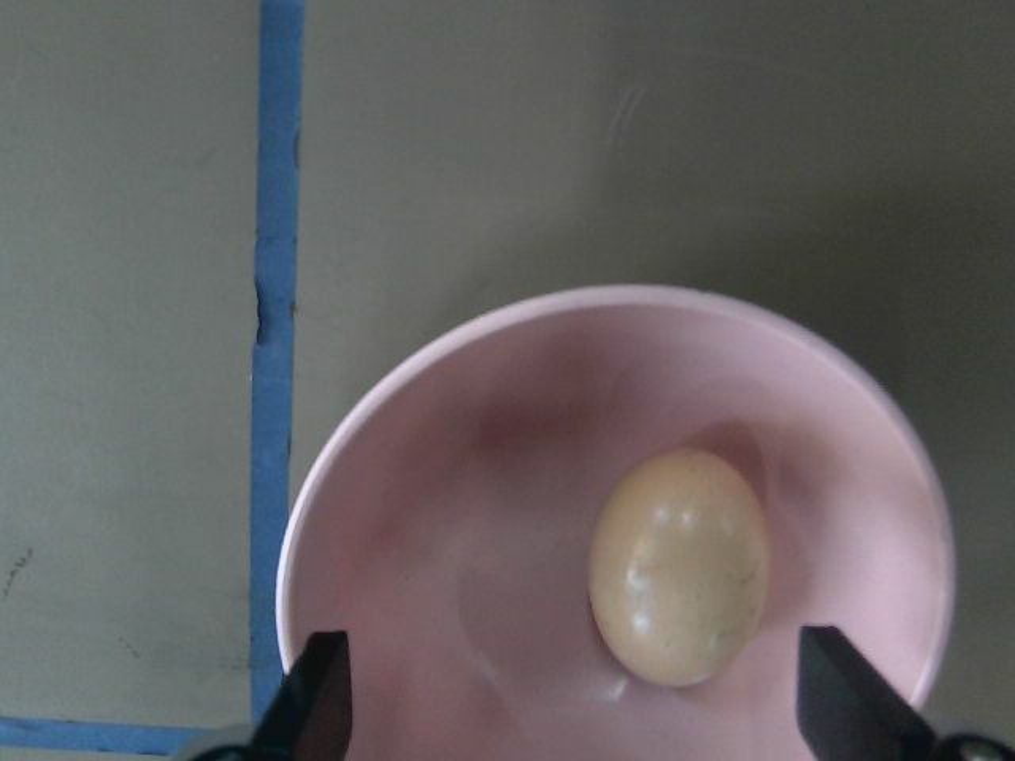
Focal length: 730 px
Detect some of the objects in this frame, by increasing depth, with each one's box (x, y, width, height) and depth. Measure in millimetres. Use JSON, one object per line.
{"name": "beige egg", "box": [588, 449, 181, 237], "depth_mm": 168}
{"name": "pink bowl", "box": [278, 285, 675, 476], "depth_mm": 189}

